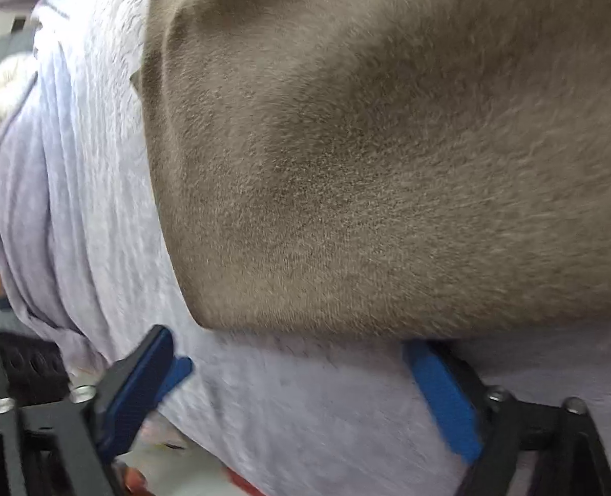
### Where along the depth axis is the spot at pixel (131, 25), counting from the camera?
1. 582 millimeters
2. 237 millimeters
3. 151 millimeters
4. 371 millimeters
2.

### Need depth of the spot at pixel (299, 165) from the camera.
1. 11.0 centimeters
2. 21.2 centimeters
1.

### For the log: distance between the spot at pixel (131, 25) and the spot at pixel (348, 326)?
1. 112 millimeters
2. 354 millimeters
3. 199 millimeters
2.

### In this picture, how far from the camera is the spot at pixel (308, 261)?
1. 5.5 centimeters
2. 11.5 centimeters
2.

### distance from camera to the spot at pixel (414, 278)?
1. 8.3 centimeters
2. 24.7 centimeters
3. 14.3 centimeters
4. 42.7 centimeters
1.

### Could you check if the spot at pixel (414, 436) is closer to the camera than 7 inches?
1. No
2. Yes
2.

